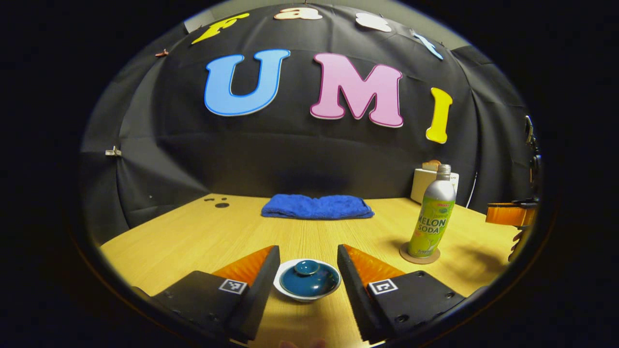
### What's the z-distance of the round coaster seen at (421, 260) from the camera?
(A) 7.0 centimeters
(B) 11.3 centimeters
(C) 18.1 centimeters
C

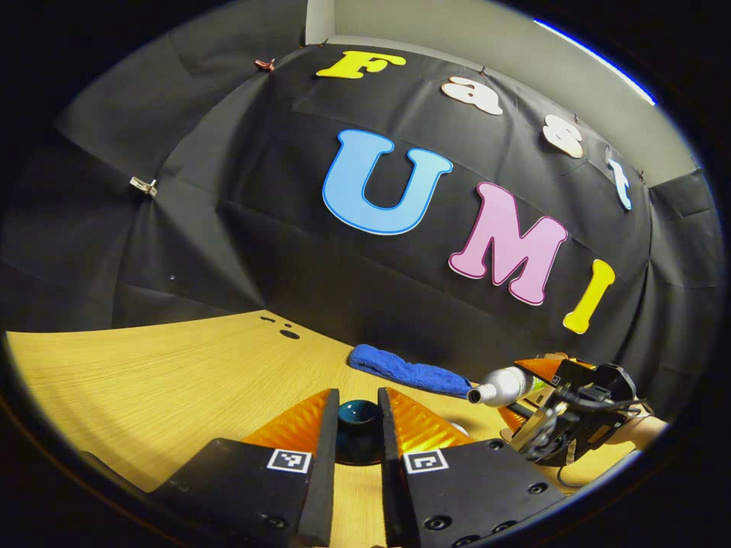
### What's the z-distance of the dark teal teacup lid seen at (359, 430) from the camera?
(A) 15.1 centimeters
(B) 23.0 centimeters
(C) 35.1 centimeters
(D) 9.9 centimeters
D

